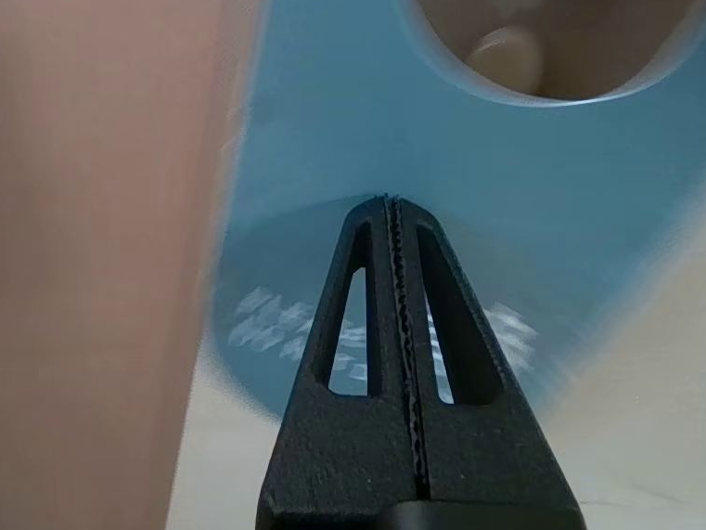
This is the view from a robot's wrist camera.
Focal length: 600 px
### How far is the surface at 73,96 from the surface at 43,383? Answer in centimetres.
~25.7 centimeters

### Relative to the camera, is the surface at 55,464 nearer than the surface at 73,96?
No

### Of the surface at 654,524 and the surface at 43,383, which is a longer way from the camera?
The surface at 43,383

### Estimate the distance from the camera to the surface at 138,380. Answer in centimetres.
~42.3 centimeters

